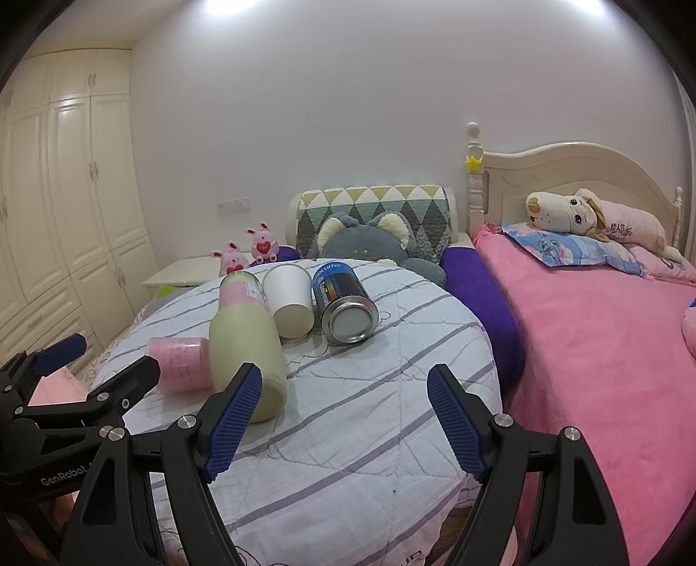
Estimate the camera's range to point [372, 163]. Don't use digits.
one hundred thirteen centimetres
How much depth separates point [421, 417] from point [307, 379]? Don't use digits.
six centimetres
depth from camera for point [518, 105]
Don't use digits.
seventy-eight centimetres
Let me know the depth of point [238, 101]. Don't use digits.
one hundred eight centimetres
Under 100 centimetres from the camera, point [518, 387]?
yep
